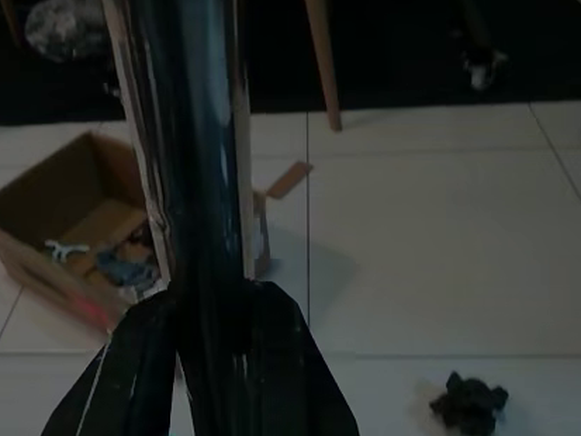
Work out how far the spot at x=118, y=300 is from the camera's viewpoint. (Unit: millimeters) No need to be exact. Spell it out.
Seven hundred ninety-seven millimetres
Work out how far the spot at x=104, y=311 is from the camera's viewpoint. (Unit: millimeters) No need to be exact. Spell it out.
Eight hundred sixty-two millimetres
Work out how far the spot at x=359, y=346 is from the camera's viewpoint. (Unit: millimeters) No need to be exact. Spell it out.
Nine hundred sixteen millimetres
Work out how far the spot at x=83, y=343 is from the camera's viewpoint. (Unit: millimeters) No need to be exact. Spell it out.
Nine hundred fifty-one millimetres
